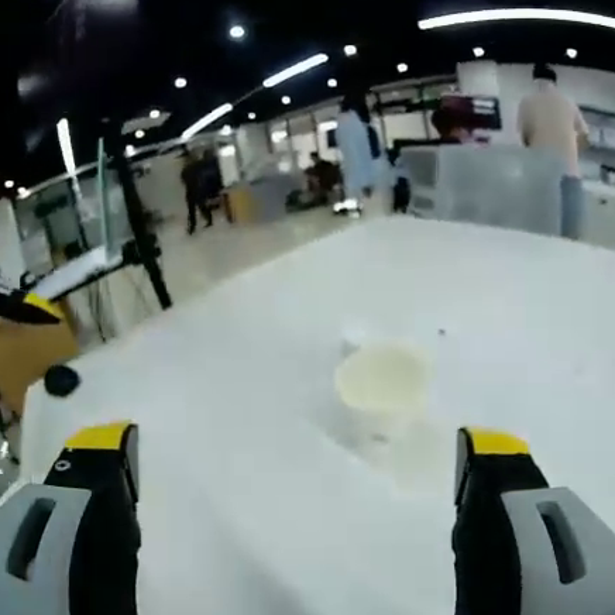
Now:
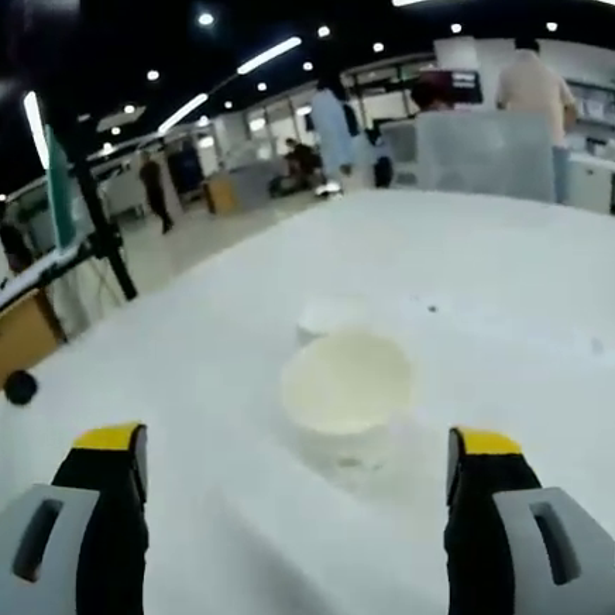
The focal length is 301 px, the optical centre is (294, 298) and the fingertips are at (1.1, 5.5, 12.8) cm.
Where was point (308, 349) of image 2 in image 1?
[349, 360]
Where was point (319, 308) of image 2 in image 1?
[345, 325]
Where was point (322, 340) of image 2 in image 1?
[357, 353]
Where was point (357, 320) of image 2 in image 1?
[380, 337]
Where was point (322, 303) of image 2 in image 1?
[346, 321]
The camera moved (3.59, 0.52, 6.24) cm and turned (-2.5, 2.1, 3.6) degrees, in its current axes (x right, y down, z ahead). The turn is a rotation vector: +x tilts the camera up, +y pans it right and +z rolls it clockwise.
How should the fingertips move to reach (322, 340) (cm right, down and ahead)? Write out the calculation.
Same point in image 1: (357, 353)
Lens distortion: too large to triangulate
Depth by eye ≈ 18.1 cm
Right of the camera = (x − centre x) × depth ÷ focal length = (322 − 294) × 18.1 ÷ 301 = 1.7 cm
Down from the camera = (y − centre y) × depth ÷ focal length = (340 − 298) × 18.1 ÷ 301 = 2.5 cm
Offset = (right, down, depth) − fingertips = (1.7, 2.5, 18.1) − (1.1, 5.5, 12.8) = (0.6, -3.0, 5.3) cm
Would closing now pinch that exact spot? no
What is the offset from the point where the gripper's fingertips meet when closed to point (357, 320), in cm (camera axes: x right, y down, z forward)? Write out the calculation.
Same point in image 1: (380, 337)
Lens distortion: too large to triangulate
Depth by eye ≈ 19.3 cm
Right of the camera = (x − centre x) × depth ÷ focal length = (357 − 294) × 19.3 ÷ 301 = 4.0 cm
Down from the camera = (y − centre y) × depth ÷ focal length = (320 − 298) × 19.3 ÷ 301 = 1.4 cm
Offset = (right, down, depth) − fingertips = (4.0, 1.4, 19.3) − (1.1, 5.5, 12.8) = (2.9, -4.1, 6.5) cm
Would closing now pinch that exact spot? no
